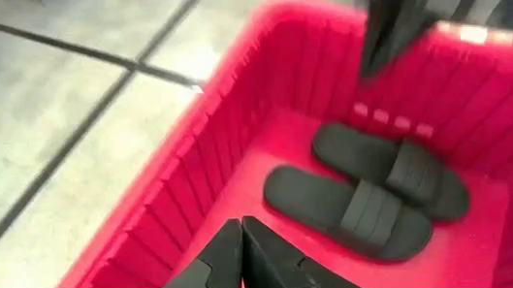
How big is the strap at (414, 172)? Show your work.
Actual span ≈ 6.8 cm
Opposite edges: (395, 163), (438, 184)
Span in pixels = sqrt((438 - 395)^2 + (184 - 163)^2) = 48 px
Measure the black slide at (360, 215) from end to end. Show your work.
Actual span ≈ 23.4 cm
Opposite edges: (273, 172), (423, 247)
Span in pixels = sqrt((423 - 273)^2 + (247 - 172)^2) = 168 px
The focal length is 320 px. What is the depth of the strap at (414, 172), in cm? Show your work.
Depth = focal length * actual span / span in pixels = 320 * 6.8 / 48 = 45.3 cm
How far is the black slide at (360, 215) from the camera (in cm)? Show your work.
Depth = focal length * actual span / span in pixels = 320 * 23.4 / 168 = 44.6 cm
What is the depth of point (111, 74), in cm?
208.0
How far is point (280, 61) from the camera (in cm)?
50.2
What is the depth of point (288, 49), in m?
0.48
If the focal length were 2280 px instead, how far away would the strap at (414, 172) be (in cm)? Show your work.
Depth = focal length * actual span / span in pixels = 2280 * 6.8 / 48 = 323.0 cm
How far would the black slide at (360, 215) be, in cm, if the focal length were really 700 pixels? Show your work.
Depth = focal length * actual span / span in pixels = 700 * 23.4 / 168 = 97.5 cm
